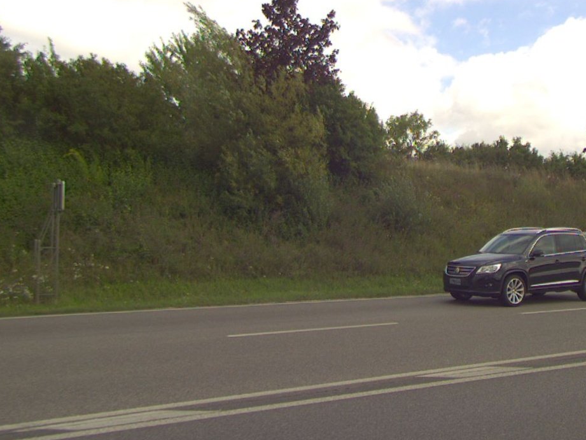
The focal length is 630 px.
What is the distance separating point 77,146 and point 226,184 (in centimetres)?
434

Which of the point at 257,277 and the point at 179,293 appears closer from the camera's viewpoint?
the point at 179,293

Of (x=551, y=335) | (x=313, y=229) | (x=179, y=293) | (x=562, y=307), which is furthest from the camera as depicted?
(x=313, y=229)

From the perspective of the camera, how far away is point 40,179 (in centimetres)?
1748

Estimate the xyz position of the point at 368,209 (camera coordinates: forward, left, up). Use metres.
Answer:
(21.51, -2.64, 0.34)

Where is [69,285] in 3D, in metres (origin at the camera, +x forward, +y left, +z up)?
(14.60, 4.96, -1.42)

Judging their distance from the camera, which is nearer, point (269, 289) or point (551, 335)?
point (551, 335)

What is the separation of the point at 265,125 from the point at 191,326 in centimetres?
1101

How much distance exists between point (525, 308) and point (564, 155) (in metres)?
29.6

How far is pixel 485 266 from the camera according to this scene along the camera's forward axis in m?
13.3

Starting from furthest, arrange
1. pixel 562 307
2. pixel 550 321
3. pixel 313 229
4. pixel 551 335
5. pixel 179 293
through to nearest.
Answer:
pixel 313 229, pixel 179 293, pixel 562 307, pixel 550 321, pixel 551 335

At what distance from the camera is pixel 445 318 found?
10495mm

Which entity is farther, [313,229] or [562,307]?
[313,229]

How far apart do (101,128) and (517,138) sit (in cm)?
2608

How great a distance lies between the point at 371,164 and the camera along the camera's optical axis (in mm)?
25436

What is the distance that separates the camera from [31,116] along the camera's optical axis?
20030mm

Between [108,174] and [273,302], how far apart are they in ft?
26.8

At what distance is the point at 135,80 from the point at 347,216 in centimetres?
774

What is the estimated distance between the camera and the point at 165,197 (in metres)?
18.8

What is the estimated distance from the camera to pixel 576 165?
120ft

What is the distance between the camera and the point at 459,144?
35484mm

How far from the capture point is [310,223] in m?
19.5

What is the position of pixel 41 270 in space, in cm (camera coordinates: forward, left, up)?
(1469, 560, -109)
